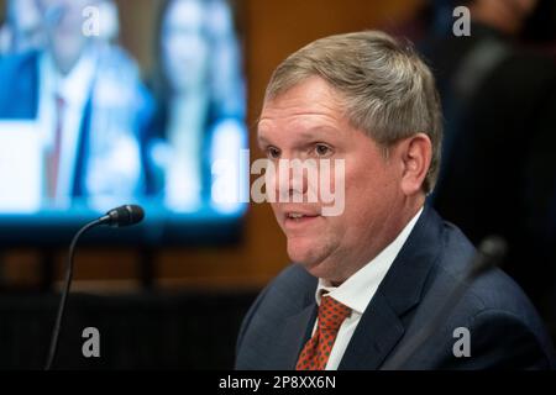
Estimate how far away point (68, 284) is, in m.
3.844
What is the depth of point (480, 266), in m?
3.672
